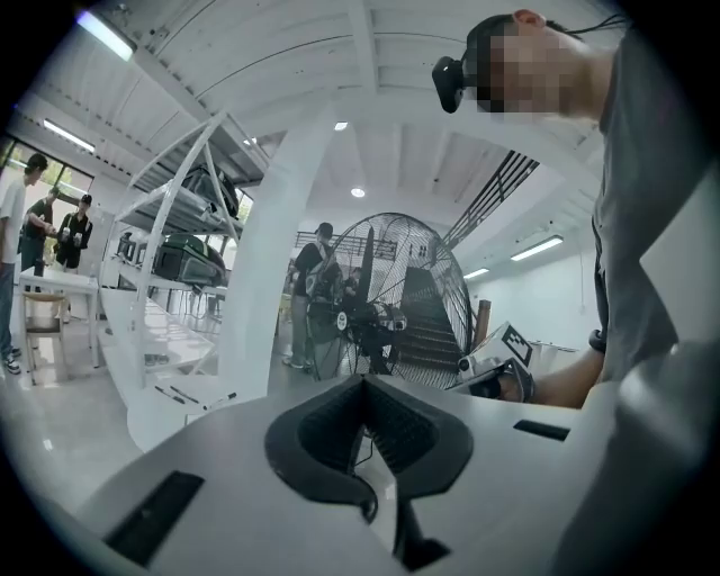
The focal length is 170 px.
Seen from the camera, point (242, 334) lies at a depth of 0.771 metres.
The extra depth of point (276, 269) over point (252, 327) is 0.127 metres.
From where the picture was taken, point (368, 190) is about 4.794 metres away.
